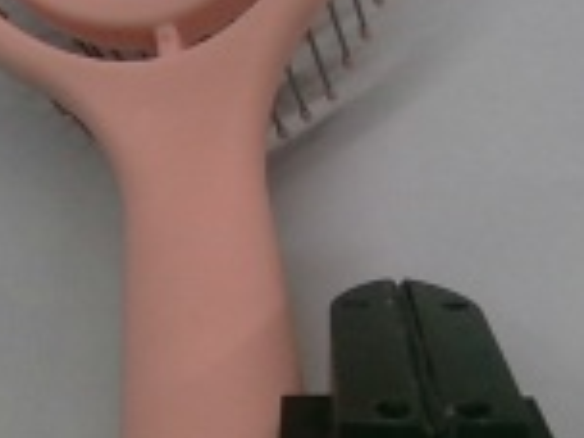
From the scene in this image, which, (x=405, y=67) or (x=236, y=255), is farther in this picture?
(x=405, y=67)

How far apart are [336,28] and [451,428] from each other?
92 mm

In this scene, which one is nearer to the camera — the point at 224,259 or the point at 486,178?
the point at 224,259

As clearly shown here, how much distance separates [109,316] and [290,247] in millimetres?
30

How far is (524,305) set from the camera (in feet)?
0.408

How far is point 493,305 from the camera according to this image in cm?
12.5

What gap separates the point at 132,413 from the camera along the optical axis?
0.101 meters

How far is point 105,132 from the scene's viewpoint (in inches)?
4.54

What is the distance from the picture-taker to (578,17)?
0.144 metres

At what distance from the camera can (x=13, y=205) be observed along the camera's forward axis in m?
0.138

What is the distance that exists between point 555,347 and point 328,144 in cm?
4.8

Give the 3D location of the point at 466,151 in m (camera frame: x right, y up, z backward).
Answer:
(0.028, 0.011, -0.136)

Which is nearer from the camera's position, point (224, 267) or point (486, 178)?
point (224, 267)

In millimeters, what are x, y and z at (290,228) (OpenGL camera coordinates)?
(0, -2, -132)

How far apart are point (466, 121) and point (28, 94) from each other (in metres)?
0.074

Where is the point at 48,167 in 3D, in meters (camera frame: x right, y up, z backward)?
(-0.040, 0.008, -0.140)

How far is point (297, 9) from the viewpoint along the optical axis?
0.117 m

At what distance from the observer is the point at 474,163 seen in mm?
135

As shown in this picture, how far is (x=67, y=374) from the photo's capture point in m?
0.125

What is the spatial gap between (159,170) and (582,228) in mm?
65

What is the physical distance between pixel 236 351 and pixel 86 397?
1.50 inches
